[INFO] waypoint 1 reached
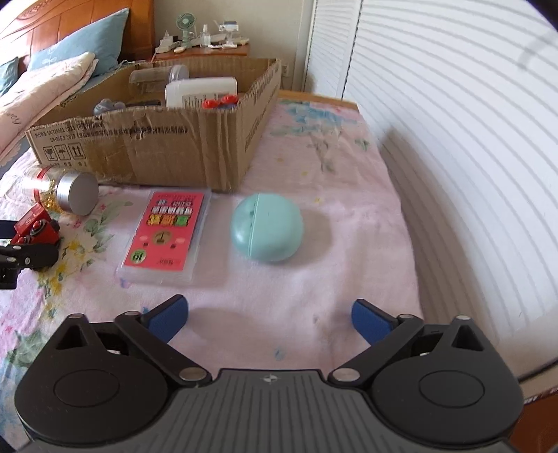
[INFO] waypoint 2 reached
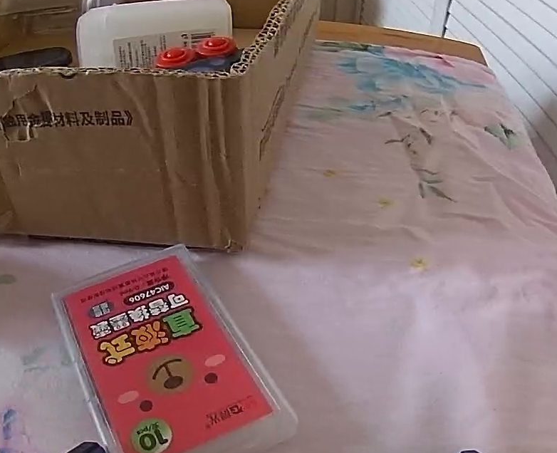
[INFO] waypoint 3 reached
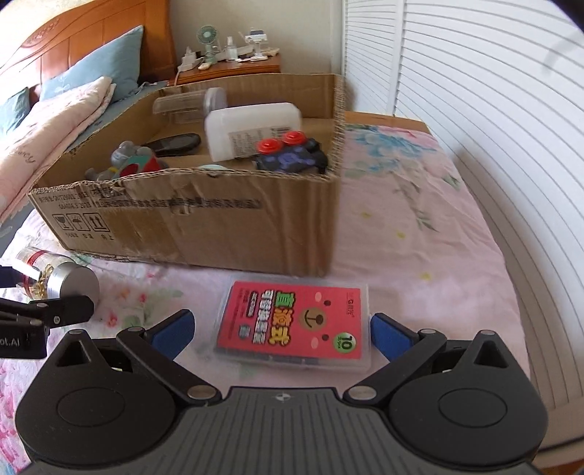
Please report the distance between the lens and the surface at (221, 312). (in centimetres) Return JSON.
{"estimate_cm": 15.8}
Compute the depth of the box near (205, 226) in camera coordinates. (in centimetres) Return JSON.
{"estimate_cm": 14.9}
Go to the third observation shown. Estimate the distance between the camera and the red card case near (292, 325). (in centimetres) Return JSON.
{"estimate_cm": 14.6}
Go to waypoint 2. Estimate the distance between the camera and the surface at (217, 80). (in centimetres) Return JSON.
{"estimate_cm": 15.8}
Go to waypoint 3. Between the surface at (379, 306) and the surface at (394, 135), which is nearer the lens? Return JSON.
{"estimate": "surface at (379, 306)"}
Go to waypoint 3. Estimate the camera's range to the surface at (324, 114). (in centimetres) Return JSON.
{"estimate_cm": 31.4}
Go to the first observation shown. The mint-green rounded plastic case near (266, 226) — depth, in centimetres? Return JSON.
{"estimate_cm": 17.2}
